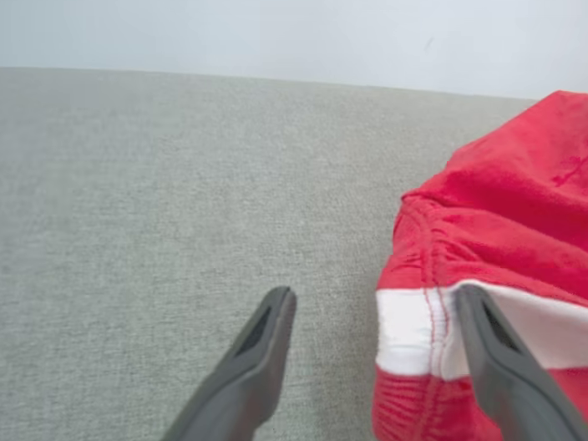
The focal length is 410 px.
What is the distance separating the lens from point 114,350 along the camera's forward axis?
0.544 feet

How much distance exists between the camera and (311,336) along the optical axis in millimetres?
171

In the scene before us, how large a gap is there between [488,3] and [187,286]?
0.597m

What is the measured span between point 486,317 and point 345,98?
1.012ft

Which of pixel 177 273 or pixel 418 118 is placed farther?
pixel 418 118

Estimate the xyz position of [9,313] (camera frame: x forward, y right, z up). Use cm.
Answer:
(17.8, -11.1, -3.7)

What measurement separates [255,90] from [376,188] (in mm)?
165

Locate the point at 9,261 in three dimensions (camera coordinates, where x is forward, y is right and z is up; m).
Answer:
(0.199, -0.124, -0.018)

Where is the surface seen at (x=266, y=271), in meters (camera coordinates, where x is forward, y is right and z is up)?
(0.195, -0.012, -0.024)

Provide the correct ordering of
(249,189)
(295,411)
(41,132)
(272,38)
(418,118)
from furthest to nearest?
(272,38) > (418,118) > (41,132) > (249,189) > (295,411)

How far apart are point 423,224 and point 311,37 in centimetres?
50.2

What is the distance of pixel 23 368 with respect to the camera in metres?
0.161

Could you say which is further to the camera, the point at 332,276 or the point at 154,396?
the point at 332,276

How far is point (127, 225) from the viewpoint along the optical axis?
0.216 meters

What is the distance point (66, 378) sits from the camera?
157mm

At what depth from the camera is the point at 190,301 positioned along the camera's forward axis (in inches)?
7.16

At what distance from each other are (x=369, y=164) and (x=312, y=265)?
99mm

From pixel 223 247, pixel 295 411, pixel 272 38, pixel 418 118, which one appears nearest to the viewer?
pixel 295 411

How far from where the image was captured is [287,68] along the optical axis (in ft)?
1.949

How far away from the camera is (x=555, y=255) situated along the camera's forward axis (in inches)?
5.26

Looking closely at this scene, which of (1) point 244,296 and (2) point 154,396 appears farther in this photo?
(1) point 244,296

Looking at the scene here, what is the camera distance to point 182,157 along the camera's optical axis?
0.265 metres

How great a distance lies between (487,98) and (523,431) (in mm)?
407
